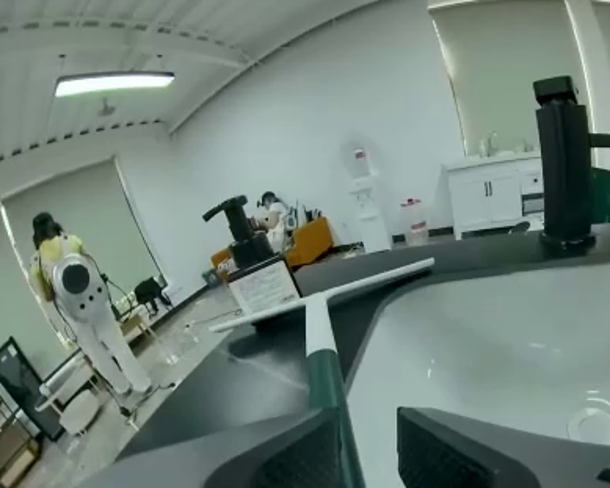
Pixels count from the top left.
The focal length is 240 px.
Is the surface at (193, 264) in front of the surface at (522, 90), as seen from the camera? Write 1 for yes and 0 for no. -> 0
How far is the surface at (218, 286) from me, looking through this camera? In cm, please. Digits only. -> 416
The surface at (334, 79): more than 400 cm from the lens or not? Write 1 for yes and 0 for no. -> 0
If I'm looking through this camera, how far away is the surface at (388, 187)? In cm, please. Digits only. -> 269
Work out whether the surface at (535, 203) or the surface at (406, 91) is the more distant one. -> surface at (406, 91)
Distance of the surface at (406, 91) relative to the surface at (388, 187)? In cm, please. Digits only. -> 109
